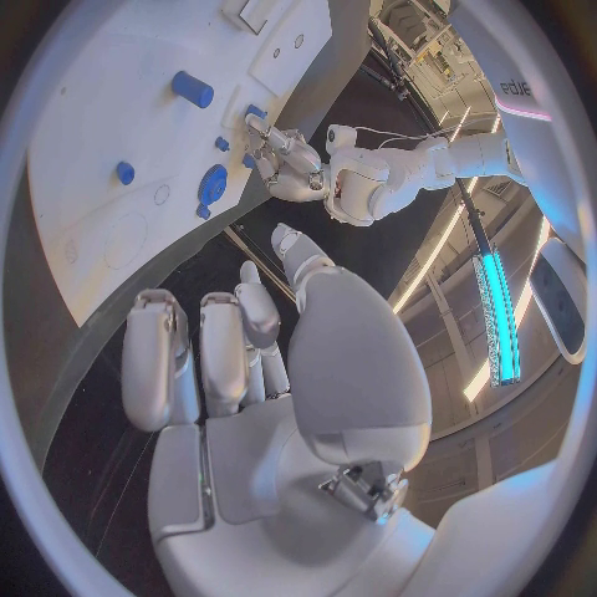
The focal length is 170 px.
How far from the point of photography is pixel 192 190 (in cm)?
20.8

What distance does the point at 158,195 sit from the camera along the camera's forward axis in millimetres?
150

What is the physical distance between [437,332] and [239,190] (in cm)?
292.2

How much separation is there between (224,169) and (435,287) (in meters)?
2.752

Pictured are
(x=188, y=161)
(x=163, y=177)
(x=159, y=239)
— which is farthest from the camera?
(x=159, y=239)

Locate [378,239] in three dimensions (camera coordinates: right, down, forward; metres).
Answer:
(0.638, -0.349, 1.121)

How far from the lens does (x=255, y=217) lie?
3.578 ft

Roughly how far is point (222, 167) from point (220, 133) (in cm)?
5.2

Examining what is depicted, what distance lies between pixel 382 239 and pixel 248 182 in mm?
1081

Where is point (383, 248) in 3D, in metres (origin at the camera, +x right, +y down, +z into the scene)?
(0.688, -0.303, 1.138)

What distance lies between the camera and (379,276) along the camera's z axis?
120.4 centimetres

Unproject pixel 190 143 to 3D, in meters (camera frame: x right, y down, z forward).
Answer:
(-0.120, -0.147, 0.145)

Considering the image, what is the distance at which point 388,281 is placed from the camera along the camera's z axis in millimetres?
1213

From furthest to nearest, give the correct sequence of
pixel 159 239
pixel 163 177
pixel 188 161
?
pixel 159 239, pixel 188 161, pixel 163 177

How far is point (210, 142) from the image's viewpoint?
177mm

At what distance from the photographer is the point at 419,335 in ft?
7.276

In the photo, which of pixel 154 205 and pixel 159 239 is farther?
pixel 159 239

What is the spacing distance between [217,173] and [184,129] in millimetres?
106

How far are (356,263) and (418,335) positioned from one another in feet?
6.547

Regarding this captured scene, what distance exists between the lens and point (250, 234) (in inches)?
43.61

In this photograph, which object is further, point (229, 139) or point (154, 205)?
point (229, 139)

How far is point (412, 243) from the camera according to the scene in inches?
43.98
